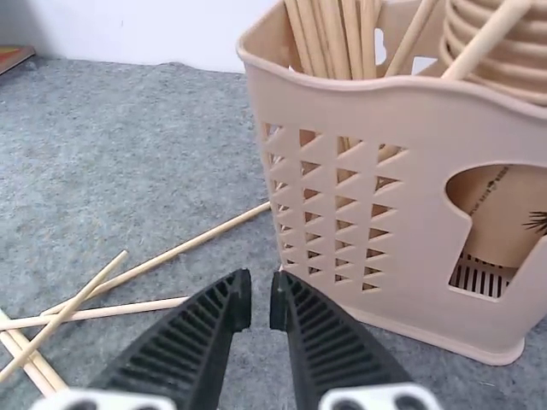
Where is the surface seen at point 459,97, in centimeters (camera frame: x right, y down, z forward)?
(5.2, -3.2, 11.4)

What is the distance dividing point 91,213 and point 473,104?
0.298m

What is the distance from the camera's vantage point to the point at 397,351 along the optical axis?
0.716 feet

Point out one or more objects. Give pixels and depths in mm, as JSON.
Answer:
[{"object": "basket", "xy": [402, 205], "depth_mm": 159}]

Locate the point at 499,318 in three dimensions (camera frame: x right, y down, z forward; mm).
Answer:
(106, 55, 187)

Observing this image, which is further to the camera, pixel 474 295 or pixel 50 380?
pixel 50 380

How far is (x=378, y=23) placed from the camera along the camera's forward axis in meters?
0.182

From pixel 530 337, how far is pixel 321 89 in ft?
0.630

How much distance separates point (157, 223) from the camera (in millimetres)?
305

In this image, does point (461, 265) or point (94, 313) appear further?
point (94, 313)

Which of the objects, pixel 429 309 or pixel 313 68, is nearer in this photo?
pixel 313 68

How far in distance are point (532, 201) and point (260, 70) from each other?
0.358 feet

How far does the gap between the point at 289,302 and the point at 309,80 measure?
0.074 metres

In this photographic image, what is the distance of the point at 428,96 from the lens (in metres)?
0.118

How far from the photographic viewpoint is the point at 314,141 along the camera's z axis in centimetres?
15.2

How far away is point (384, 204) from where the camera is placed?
163 millimetres

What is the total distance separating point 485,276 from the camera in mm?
183

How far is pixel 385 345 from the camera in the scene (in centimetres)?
22.2
